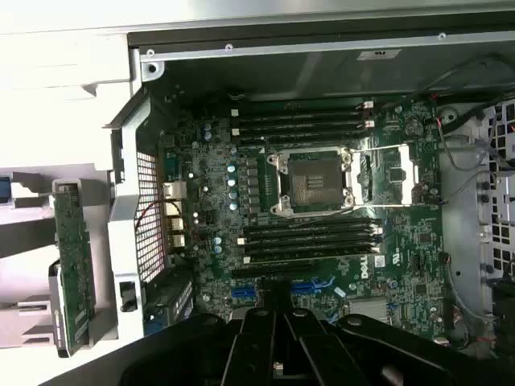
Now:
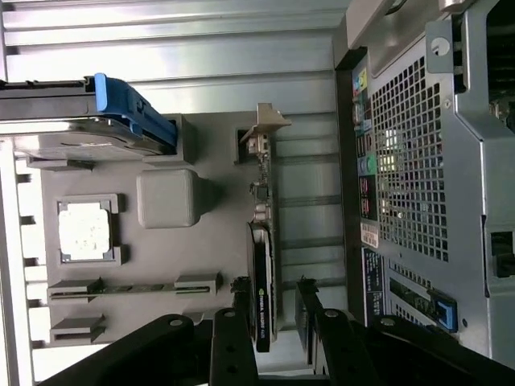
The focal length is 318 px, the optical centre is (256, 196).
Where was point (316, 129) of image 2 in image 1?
hidden
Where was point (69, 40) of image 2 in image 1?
out of view
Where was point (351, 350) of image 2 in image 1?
on the gripper
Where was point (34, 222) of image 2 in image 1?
out of view
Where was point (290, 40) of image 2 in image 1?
hidden
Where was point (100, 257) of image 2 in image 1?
out of view
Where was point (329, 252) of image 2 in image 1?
hidden
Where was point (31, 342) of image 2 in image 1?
out of view
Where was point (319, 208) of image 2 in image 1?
hidden
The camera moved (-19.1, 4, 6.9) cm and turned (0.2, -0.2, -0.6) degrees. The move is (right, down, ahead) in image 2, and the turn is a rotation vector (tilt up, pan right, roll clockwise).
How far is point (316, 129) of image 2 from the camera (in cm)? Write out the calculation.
Same point in image 1: hidden, so can't triangulate
Depth ≈ 30.0 cm
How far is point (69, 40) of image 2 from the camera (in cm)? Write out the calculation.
Same point in image 1: out of view, so can't triangulate
Depth ≈ 30.0 cm
